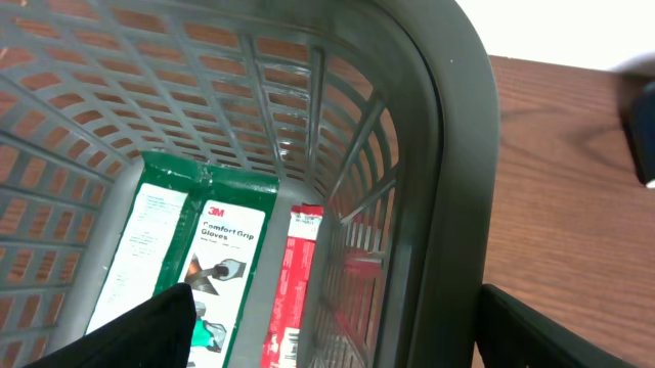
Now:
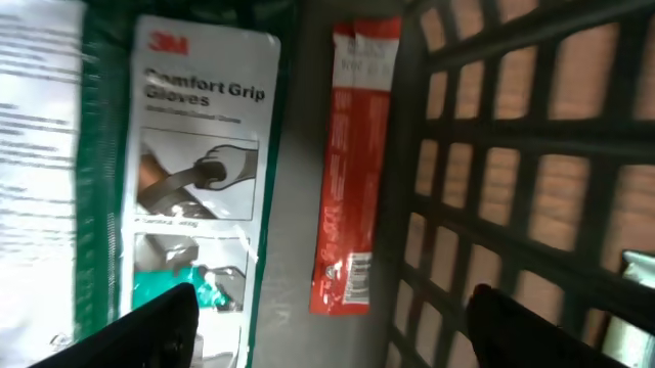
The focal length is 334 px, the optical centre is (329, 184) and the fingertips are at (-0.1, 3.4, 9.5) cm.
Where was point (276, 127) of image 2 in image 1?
[257, 252]
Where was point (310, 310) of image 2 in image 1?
[261, 363]
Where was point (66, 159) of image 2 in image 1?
[160, 257]
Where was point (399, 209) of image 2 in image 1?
[314, 303]
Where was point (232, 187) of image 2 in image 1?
[230, 280]
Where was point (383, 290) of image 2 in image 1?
[305, 357]
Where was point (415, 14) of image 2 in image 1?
[327, 205]
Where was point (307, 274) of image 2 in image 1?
[261, 338]
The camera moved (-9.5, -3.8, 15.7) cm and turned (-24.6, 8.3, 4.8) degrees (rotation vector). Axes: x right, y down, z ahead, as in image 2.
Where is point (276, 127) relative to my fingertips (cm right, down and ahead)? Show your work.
Match in image 1: (257, 252)
Lens distortion: small
With the camera's turn undone = (257, 252) rotated by (24.6, -8.3, -4.8) degrees = (204, 114)
Parallax in x = 204 − 276 = -72 px
Pixels from centre = 204 − 329 = -125 px
Depth = (focal length × move right − pixels from centre × move ahead) ÷ parallax = (334 × (-9.5) − (-125) × 15.7) ÷ (-72) = (-3173 − (-1962.5)) ÷ (-72) = -1210.5 ÷ (-72) = 16.8 cm
Right of the camera = (x − centre x) × depth ÷ focal length = (276 − 329) × 16.8 ÷ 334 = -2.7 cm
Down from the camera = (y − centre y) × depth ÷ focal length = (127 − 184) × 16.8 ÷ 334 = -2.9 cm
Offset = (right, down, depth) − fingertips = (-2.7, -2.9, 16.8) − (-0.1, 3.4, 9.5) = (-2.6, -6.3, 7.3) cm
Between the fingers? no
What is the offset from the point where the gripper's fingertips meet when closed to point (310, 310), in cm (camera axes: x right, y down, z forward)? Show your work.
Match in image 1: (261, 363)
Lens distortion: small
With the camera's turn undone = (261, 363) rotated by (24.6, -8.3, -4.8) degrees = (228, 214)
Parallax in y = 214 − 310 = -96 px
Pixels from centre = 214 − 184 = 30 px
Depth = (focal length × move down − pixels from centre × move ahead) ÷ parallax = (334 × (-3.8) − 30 × 15.7) ÷ (-96) = (-1269.2 − 471) ÷ (-96) = -1740.2 ÷ (-96) = 18.1 cm
Right of the camera = (x − centre x) × depth ÷ focal length = (310 − 329) × 18.1 ÷ 334 = -1.0 cm
Down from the camera = (y − centre y) × depth ÷ focal length = (310 − 184) × 18.1 ÷ 334 = 6.8 cm
Offset = (right, down, depth) − fingertips = (-1.0, 6.8, 18.1) − (-0.1, 3.4, 9.5) = (-0.9, 3.4, 8.6) cm
Between the fingers? no
